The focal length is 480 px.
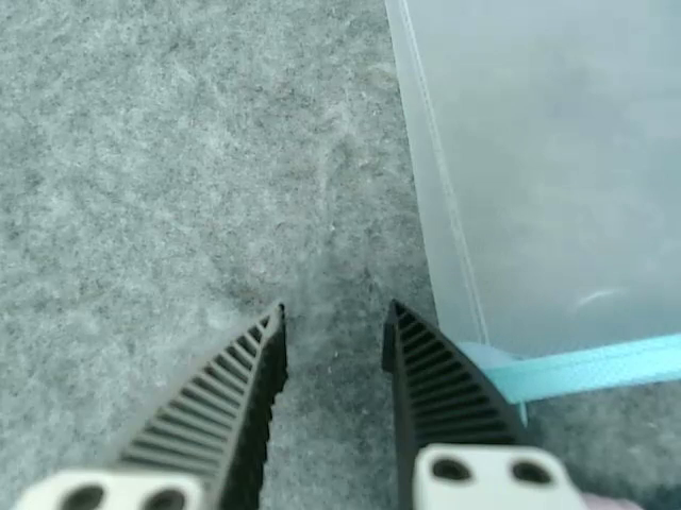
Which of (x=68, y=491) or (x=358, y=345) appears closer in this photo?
(x=68, y=491)

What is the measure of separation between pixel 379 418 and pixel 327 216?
63 millimetres

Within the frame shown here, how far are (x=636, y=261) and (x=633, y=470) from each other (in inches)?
2.28

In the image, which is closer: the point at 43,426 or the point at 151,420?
the point at 151,420

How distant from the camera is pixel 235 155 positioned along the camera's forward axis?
0.523ft

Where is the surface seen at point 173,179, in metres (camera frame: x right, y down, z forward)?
(-0.055, -0.028, 0.160)

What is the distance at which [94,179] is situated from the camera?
0.535 feet

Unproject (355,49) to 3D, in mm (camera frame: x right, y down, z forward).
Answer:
(5, -72, 162)

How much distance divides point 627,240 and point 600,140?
3.2cm

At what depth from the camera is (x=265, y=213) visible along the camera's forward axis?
0.155 metres

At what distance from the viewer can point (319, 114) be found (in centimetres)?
15.9

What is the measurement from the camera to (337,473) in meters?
0.139

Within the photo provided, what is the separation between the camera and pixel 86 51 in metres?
0.173

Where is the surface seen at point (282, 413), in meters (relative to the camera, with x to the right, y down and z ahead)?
(-0.017, 0.045, 0.143)

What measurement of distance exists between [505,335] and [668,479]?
0.184 feet

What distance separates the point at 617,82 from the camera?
151 mm

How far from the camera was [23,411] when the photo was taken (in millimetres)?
151

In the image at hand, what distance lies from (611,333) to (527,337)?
2.3 centimetres

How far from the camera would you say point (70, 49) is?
173 mm

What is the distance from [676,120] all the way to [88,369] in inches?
7.77
